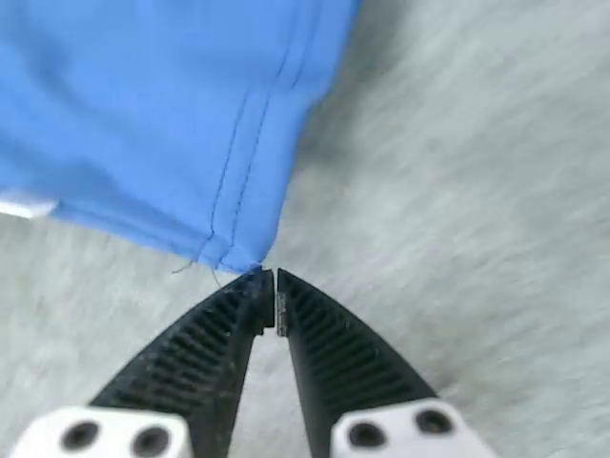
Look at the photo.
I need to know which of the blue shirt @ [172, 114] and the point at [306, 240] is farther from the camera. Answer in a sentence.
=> The point at [306, 240] is deeper.
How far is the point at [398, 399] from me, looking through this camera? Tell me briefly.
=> 8.4 cm.
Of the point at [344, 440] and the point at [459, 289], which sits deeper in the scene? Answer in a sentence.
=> The point at [459, 289], it's more distant.
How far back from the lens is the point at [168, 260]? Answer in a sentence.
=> I'd estimate 19.9 cm.
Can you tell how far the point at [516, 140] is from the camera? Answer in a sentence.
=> The camera is 17.6 cm from the point at [516, 140].
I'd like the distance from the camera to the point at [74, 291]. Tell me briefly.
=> Approximately 20.7 cm.
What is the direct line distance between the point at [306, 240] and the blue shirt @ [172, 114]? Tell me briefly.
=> About 7.7 cm.
